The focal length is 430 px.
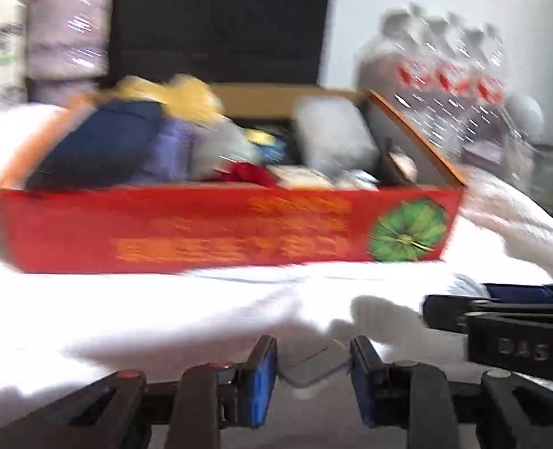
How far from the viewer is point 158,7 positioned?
0.442 metres

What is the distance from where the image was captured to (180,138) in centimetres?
32.8

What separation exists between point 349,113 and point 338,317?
0.750ft

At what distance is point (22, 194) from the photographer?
235 millimetres

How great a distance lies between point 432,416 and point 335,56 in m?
0.582

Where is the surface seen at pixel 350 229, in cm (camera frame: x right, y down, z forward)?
(4.8, 0.3, 27.6)

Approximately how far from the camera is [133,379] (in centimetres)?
9.1

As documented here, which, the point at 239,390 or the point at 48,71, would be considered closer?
the point at 239,390

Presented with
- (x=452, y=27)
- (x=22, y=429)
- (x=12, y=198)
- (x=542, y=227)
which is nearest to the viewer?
(x=22, y=429)

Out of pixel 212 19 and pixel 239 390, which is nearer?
pixel 239 390

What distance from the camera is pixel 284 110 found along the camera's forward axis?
0.451m

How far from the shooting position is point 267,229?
270mm

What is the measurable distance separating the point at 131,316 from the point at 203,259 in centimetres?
6.1

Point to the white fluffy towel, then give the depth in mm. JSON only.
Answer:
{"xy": [32, 305], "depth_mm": 244}

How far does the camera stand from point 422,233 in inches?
11.25

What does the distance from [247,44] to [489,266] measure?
0.355 metres

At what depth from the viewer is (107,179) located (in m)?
0.241

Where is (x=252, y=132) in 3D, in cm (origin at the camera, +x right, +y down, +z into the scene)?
(-2.3, -8.6, 39.6)
